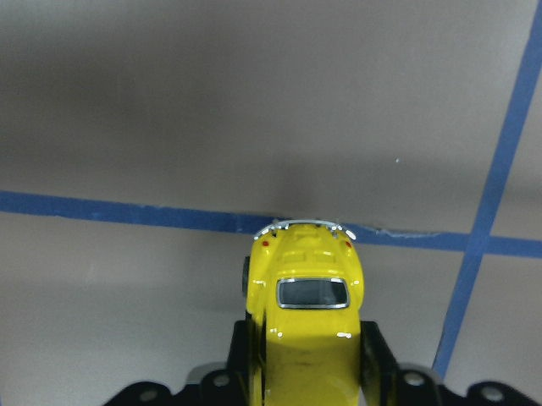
sensor-to-point (229,294) distance:
19.9cm
depth to point (408,388):
10.5cm
more distant: point (281,309) or point (39,200):
Point (39,200)
point (95,80) distance from viewpoint:
16.3cm
estimated depth of point (93,161):
17.4cm
viewer distance to point (252,171):
17.9cm
